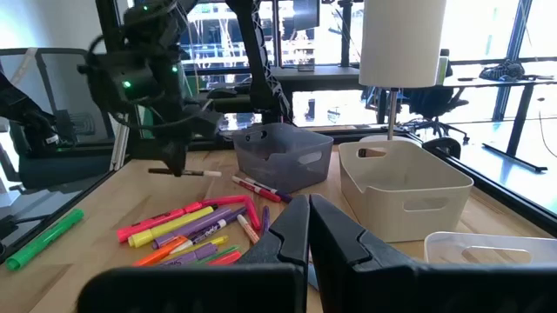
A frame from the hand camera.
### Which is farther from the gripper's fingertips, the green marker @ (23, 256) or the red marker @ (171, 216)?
green marker

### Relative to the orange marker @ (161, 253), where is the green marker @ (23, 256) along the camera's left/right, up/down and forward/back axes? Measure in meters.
left 0.171, down 0.003, back 0.002

